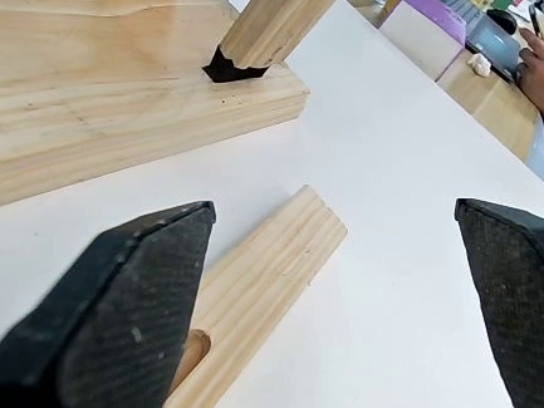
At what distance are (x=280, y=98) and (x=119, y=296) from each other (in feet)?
0.67

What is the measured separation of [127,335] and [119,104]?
0.465 ft

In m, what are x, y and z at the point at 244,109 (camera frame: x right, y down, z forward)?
(-0.016, -0.056, 0.230)

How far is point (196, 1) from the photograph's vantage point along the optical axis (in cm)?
26.5

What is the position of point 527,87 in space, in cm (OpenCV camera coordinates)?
(49.7, -22.9, 68.0)

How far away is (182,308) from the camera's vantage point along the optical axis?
88 millimetres

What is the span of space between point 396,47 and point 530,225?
1.478 ft

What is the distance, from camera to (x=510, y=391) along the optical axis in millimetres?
71

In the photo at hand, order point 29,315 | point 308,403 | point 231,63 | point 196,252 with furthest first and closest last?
point 231,63, point 308,403, point 196,252, point 29,315

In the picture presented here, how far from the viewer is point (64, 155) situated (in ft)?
0.55

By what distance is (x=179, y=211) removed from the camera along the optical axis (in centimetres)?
9.3

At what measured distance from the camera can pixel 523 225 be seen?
2.65 inches

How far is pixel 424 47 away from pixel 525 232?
44.7 centimetres

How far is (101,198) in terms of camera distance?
187mm

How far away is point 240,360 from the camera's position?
15.1 centimetres

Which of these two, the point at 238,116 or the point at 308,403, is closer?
the point at 308,403

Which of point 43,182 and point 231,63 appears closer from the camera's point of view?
point 43,182

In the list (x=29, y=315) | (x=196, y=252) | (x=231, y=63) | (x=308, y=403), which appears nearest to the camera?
(x=29, y=315)

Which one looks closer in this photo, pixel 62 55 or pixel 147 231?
pixel 147 231

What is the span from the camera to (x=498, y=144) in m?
0.43

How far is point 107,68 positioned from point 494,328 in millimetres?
194

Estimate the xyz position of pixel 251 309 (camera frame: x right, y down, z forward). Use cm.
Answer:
(-0.8, 4.4, 16.4)

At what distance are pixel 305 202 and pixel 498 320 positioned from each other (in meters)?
0.15
